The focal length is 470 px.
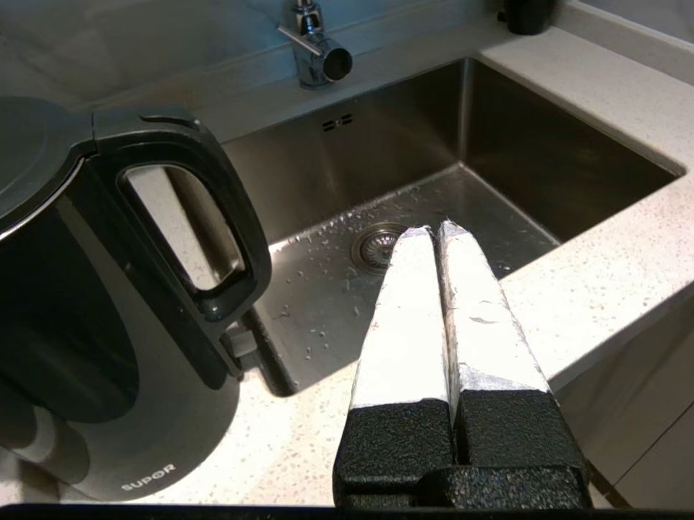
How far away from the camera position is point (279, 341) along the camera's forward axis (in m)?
0.68

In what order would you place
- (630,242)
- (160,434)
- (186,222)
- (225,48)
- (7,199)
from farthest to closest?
1. (225,48)
2. (186,222)
3. (630,242)
4. (160,434)
5. (7,199)

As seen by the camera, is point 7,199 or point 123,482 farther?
point 123,482

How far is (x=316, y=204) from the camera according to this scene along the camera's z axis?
30.82 inches

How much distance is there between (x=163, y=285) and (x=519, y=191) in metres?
0.64

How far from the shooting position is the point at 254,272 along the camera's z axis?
0.31 m

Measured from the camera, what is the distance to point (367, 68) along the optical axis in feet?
2.31

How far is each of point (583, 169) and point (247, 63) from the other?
48.6 cm

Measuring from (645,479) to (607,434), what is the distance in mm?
108

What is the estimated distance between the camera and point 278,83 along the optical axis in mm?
698

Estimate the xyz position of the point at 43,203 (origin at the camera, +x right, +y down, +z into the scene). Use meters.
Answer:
(-0.122, -0.023, 0.201)

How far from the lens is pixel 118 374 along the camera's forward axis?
262mm

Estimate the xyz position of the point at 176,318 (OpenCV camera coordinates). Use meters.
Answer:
(-0.101, 0.035, 0.290)

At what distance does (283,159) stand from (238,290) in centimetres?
40.7

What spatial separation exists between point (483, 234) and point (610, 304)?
1.270ft

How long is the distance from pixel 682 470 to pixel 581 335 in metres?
0.60

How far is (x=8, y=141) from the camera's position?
0.22 metres

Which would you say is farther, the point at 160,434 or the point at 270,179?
the point at 270,179

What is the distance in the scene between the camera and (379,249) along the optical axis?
0.77m

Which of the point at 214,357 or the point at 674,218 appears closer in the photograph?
the point at 214,357

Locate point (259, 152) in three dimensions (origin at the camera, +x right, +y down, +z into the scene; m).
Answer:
(-0.120, -0.151, 0.668)

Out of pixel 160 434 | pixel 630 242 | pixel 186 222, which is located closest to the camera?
pixel 160 434

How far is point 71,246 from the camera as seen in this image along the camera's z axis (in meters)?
0.22
